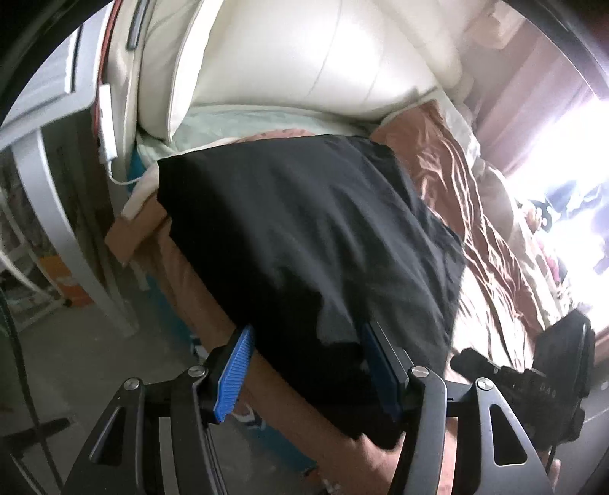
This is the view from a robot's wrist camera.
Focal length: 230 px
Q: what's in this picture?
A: a black cloth spread out on a bed with brown bedding, seen from behind an open gripper with blue pads.
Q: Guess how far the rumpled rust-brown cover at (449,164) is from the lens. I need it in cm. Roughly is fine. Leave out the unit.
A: 60
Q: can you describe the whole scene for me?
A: a piece of black fabric lies spread over a bed with brown and pale green bedding, with a puffy cream headboard and a pillow behind it. bright light comes in on the right next to a pinkish curtain, and there's a grey frame and a grey floor on the left. black gripper parts with blue pads stick up from the bottom of the view.
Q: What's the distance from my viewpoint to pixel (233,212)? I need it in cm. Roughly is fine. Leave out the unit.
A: 12
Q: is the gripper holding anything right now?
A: no, its jaws are open and nothing looks gripped between them.
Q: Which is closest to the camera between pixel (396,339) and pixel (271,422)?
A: pixel (396,339)
